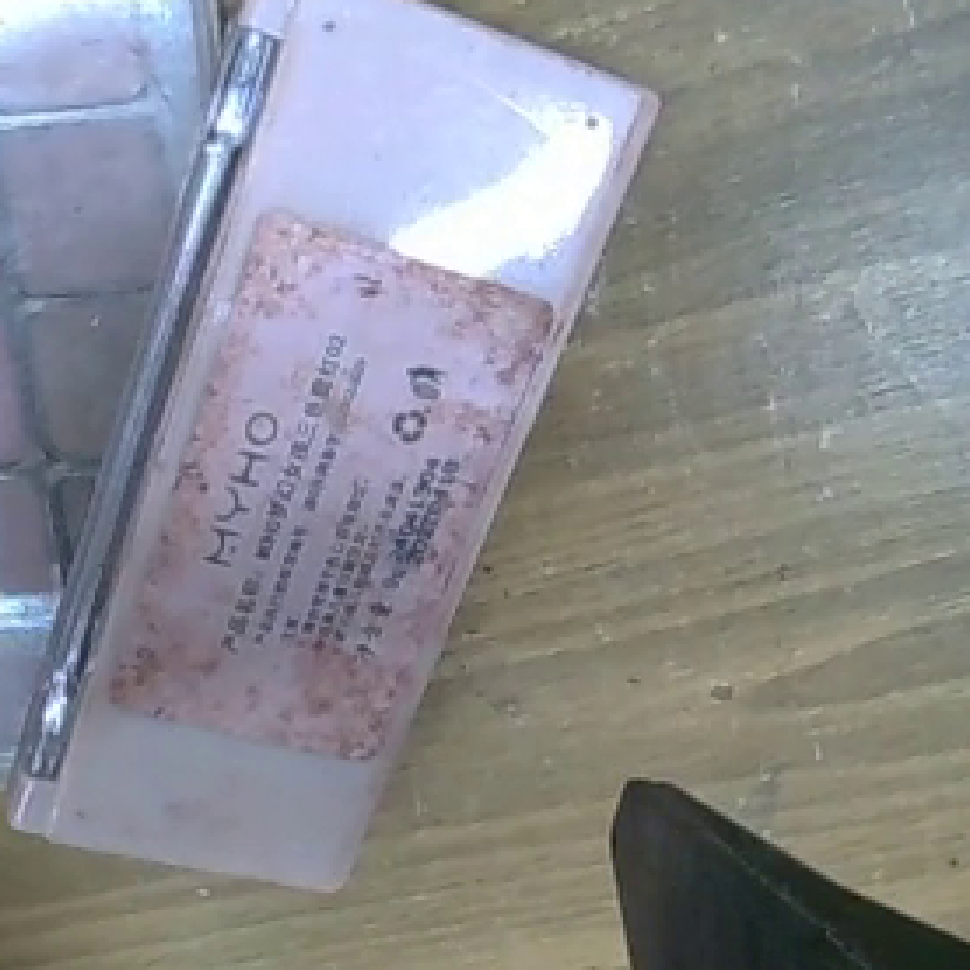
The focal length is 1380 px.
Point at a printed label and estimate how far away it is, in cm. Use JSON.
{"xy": [330, 463], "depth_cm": 15.5}
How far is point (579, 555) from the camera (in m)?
0.179
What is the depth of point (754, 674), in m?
0.185
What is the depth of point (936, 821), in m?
0.192
